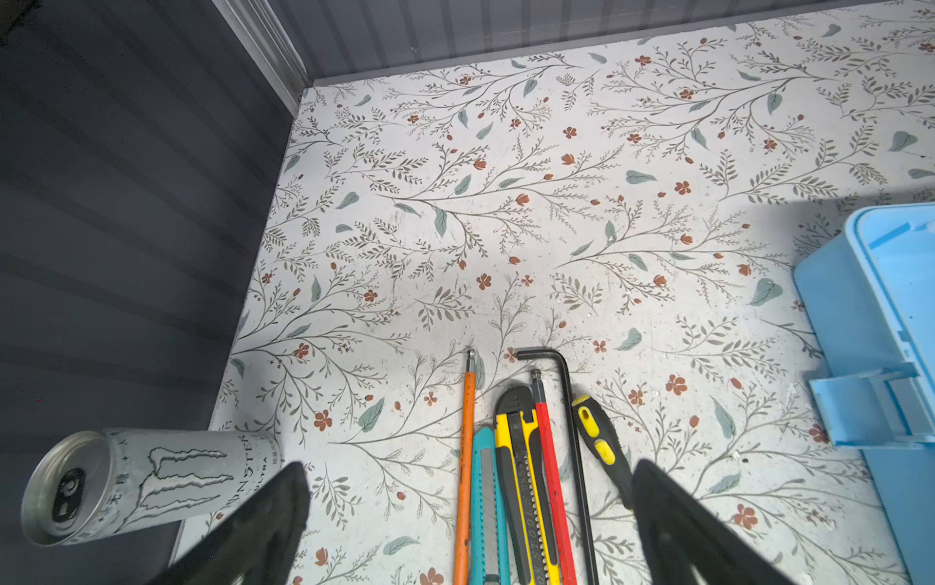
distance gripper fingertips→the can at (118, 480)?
8.8 inches
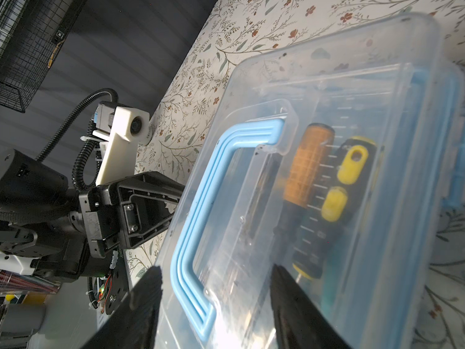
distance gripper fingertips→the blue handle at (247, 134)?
4.6 inches
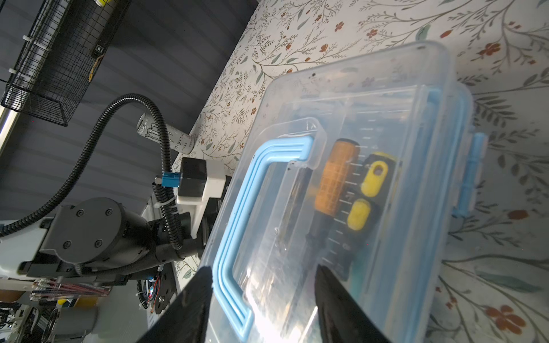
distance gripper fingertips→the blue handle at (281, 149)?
3.8 inches
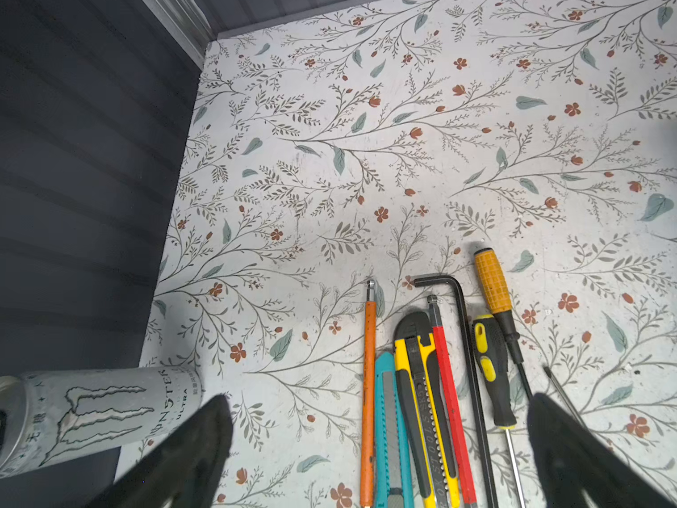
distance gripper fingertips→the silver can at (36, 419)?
9.2 inches
